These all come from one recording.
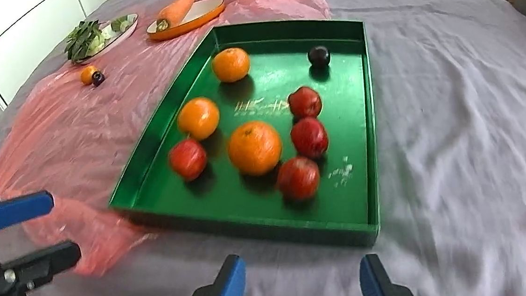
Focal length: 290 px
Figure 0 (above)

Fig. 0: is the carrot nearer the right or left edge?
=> left
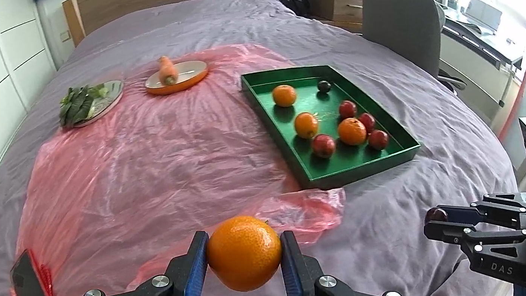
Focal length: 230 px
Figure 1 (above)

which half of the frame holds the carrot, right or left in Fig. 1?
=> left
